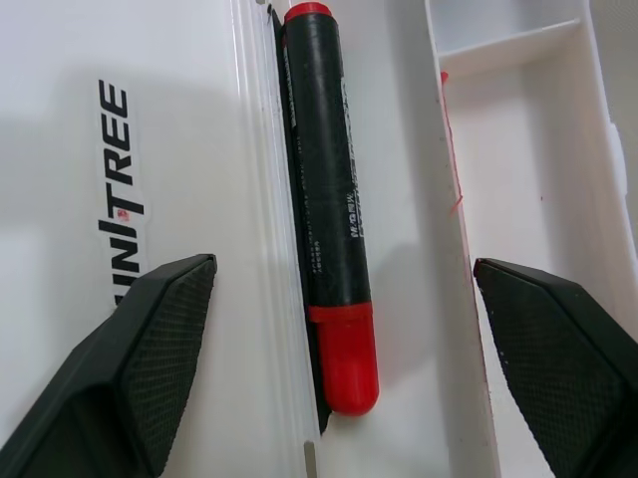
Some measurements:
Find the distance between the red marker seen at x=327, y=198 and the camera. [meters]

Around 0.115 m.

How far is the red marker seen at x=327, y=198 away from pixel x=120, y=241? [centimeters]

About 5.6 cm apart.

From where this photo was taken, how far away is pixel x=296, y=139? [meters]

Close to 0.121 m.

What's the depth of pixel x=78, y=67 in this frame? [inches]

Looks like 3.4 in.

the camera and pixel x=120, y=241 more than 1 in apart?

yes

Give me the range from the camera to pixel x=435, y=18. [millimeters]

119 mm or so.

